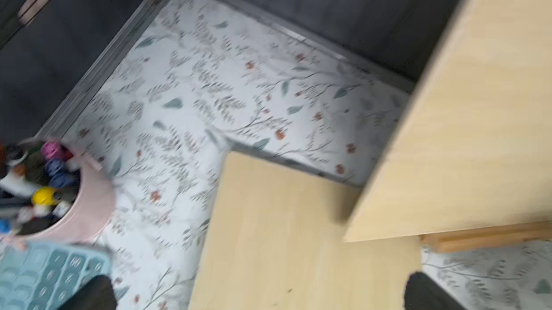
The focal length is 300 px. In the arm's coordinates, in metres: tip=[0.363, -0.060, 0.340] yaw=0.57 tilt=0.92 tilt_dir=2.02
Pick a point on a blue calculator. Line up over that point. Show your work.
Blue calculator: at (42, 274)
Spot straight below the gripper: (218, 276)
Error right in the picture ≈ -0.205 m
Error up in the picture ≈ 0.003 m
Picture right, in the arm's axes = (cos(yaw), sin(yaw)) = (cos(0.57), sin(0.57)) = (0.842, 0.540)
Picture up, in the arm's axes = (-sin(yaw), cos(yaw)) = (-0.540, 0.842)
Move = error right * picture right + error up * picture up = -0.205 * (0.842, 0.540) + 0.003 * (-0.540, 0.842) = (-0.174, -0.108) m
Target = tip + move = (0.363, -0.060) + (-0.174, -0.108) = (0.189, -0.168) m
Distance to move = sqrt((-0.174)^2 + (-0.108)^2) = 0.205 m
Lined up before the move (within 0.02 m)? 0.205 >= 0.02, so no
